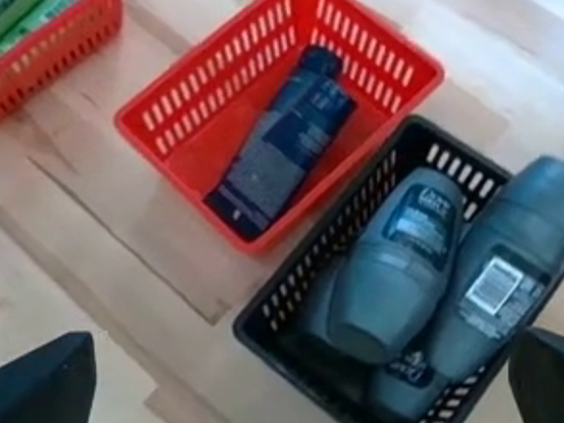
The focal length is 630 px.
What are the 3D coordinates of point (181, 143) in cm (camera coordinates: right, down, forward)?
(-6.3, -4.2, 39.3)

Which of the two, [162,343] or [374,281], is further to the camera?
[162,343]

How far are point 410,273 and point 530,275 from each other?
2.21 inches

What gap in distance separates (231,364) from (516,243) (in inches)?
6.39

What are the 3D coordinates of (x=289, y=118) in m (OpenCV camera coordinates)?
(0.004, -0.052, 0.358)

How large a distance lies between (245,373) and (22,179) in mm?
189

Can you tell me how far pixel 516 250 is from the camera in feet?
0.921

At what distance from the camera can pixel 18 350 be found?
0.348m

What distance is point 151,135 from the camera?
36.7 cm

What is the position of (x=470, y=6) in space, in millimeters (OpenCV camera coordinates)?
(126, -137, 434)

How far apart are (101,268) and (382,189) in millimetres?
171

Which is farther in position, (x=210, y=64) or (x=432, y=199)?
(x=210, y=64)

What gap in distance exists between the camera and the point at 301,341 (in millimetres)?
325

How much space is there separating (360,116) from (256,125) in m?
0.070

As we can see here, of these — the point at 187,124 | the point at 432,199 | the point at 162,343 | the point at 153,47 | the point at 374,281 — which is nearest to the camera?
the point at 374,281

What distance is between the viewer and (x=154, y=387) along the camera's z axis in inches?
13.30

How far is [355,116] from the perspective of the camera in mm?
404

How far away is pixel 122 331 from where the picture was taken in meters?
0.351

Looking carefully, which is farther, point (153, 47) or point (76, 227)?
point (153, 47)

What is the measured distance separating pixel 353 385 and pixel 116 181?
0.623ft

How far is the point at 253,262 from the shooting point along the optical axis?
14.39 inches

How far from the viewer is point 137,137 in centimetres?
35.7

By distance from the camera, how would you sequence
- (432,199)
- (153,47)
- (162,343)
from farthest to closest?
1. (153,47)
2. (162,343)
3. (432,199)
